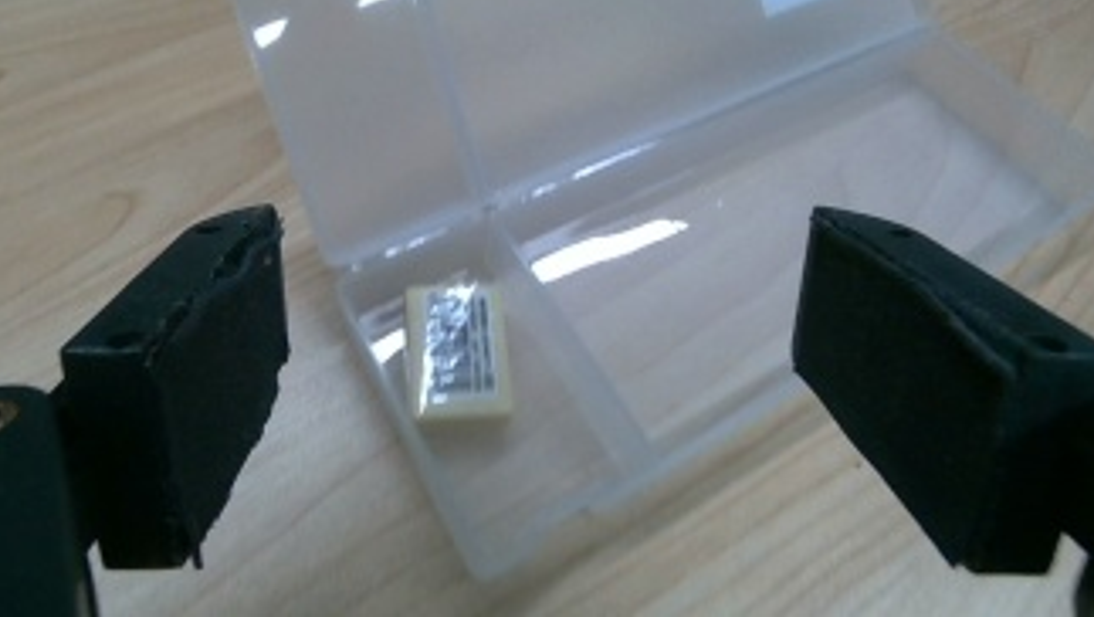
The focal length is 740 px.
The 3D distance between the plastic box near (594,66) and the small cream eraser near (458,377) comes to 89 millimeters.
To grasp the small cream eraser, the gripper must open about 23 millimeters.
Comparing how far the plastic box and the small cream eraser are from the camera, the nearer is the small cream eraser.
